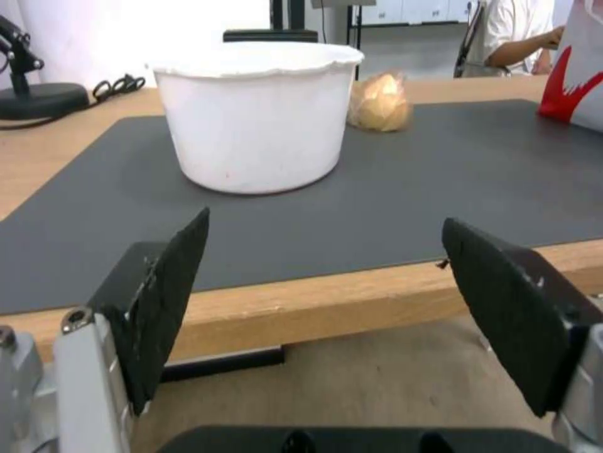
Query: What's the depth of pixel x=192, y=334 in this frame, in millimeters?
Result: Approx. 200 millimeters
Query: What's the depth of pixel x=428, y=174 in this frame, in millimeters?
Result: Approx. 353 millimeters
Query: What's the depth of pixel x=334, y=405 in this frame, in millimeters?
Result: Approx. 1021 millimeters
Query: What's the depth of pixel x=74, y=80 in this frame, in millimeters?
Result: Approx. 717 millimeters
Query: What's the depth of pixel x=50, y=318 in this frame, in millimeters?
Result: Approx. 196 millimeters
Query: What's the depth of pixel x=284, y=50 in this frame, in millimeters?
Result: Approx. 432 millimeters
